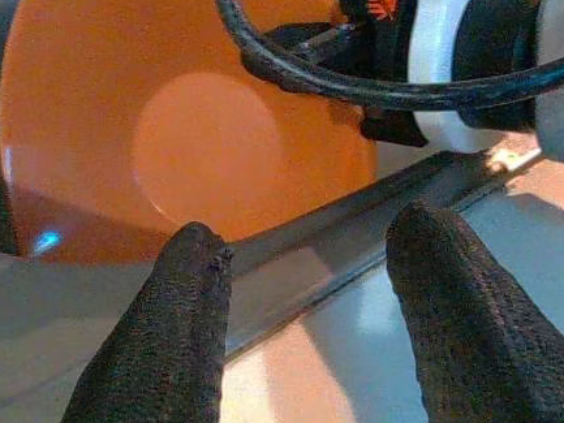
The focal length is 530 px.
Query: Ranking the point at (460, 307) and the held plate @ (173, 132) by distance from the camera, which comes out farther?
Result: The held plate @ (173, 132)
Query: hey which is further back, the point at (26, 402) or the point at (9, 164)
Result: The point at (9, 164)
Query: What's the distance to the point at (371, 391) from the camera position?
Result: About 144 millimetres
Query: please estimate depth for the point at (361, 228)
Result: About 187 millimetres
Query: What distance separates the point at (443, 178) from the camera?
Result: About 214 millimetres
